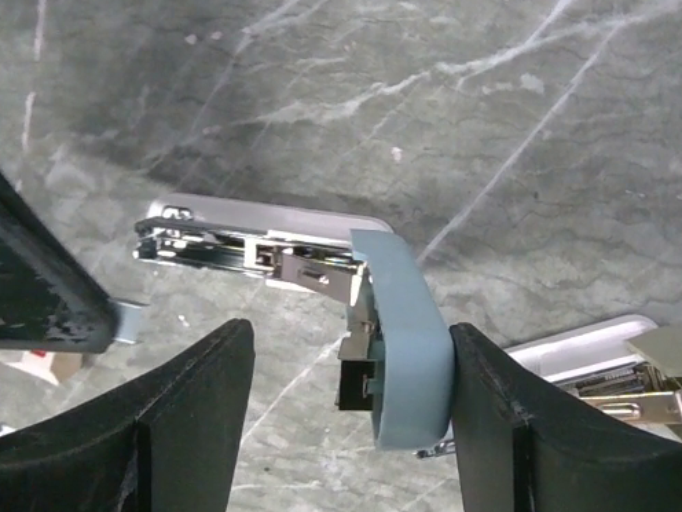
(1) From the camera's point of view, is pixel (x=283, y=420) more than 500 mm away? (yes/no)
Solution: No
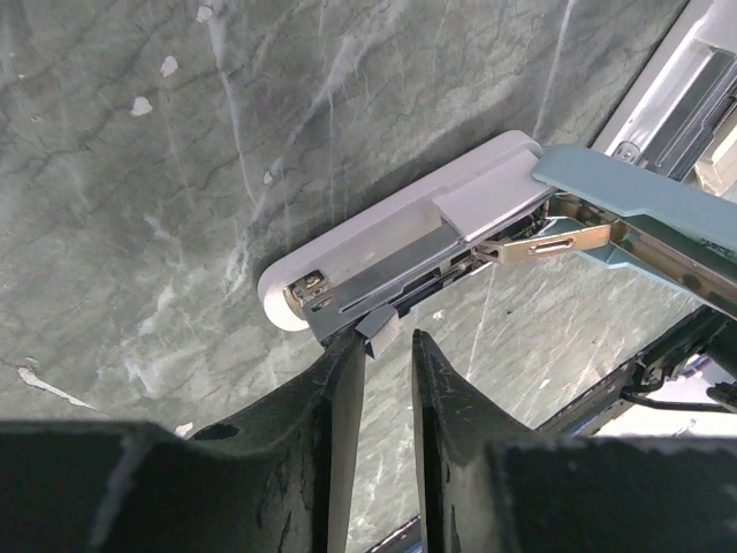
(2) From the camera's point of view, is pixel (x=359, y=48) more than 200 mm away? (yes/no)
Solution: No
